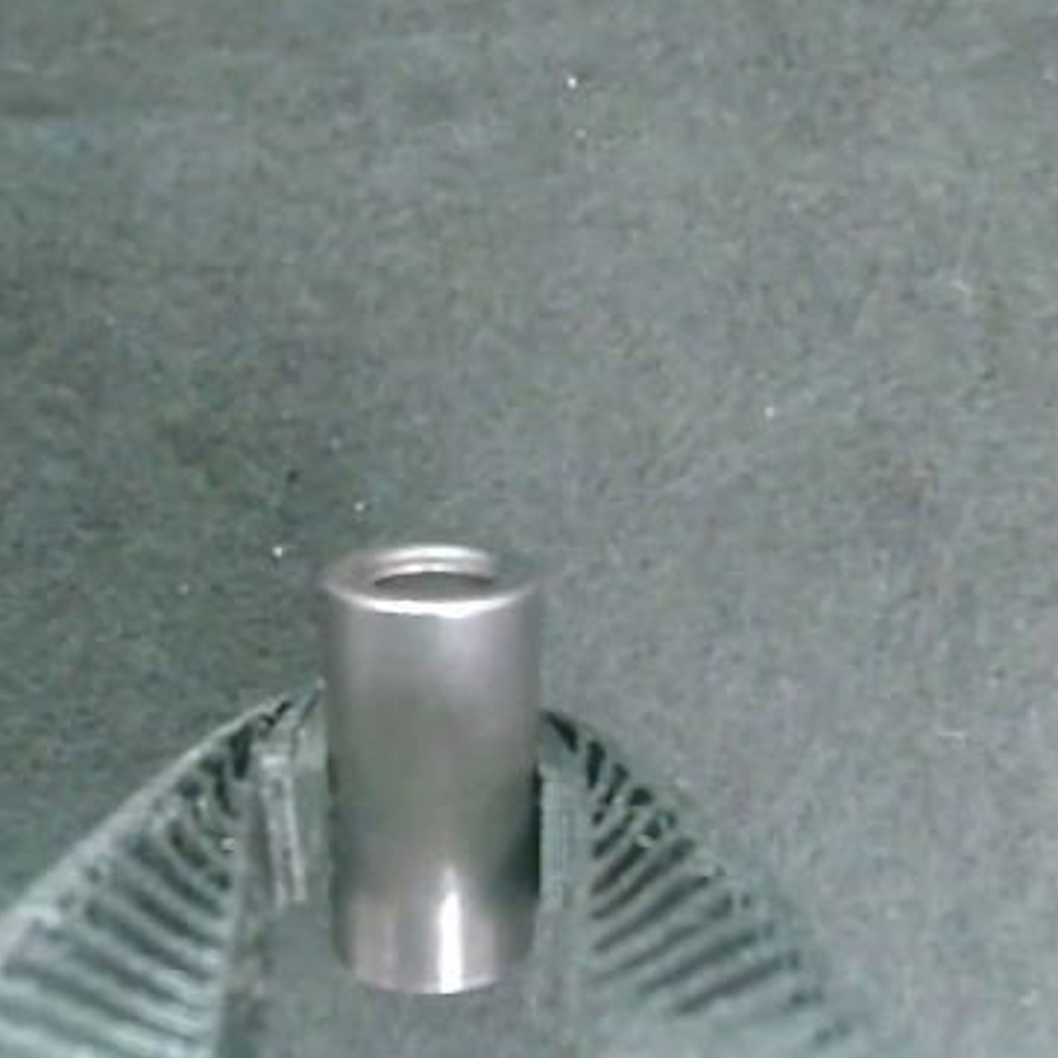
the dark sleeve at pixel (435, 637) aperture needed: 1.7 centimeters
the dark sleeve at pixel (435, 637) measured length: 3.8 centimeters
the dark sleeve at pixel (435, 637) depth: 10.7 centimeters
